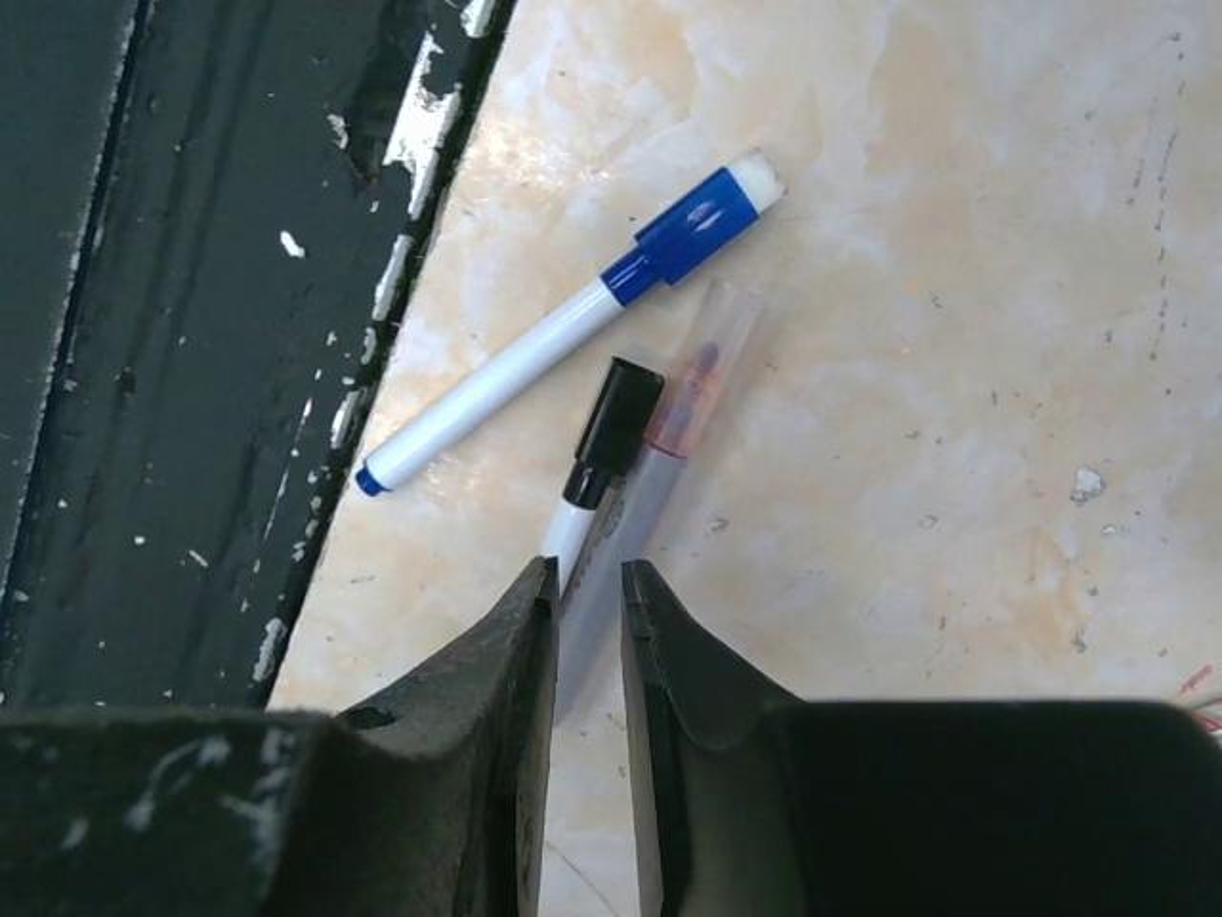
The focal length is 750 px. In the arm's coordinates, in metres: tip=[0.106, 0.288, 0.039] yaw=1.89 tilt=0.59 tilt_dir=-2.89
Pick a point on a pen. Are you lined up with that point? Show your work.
Pen: at (728, 201)
Spot straight below the gripper: (588, 525)
Offset right in the picture ≈ 0.029 m
Offset up in the picture ≈ 0.071 m
Picture right, in the arm's axes = (cos(yaw), sin(yaw)) = (cos(1.89), sin(1.89)) = (-0.314, 0.949)
Picture up, in the arm's axes = (-sin(yaw), cos(yaw)) = (-0.949, -0.314)
Move = offset right × picture right + offset up × picture up = 0.029 × (-0.314, 0.949) + 0.071 × (-0.949, -0.314) = (-0.076, 0.005) m
New position = tip + move = (0.106, 0.288) + (-0.076, 0.005) = (0.030, 0.293) m
Distance to move = √((-0.076)² + 0.005²) = 0.076 m
Lined up (within 0.02 m)? 0.076 ≥ 0.02, so no
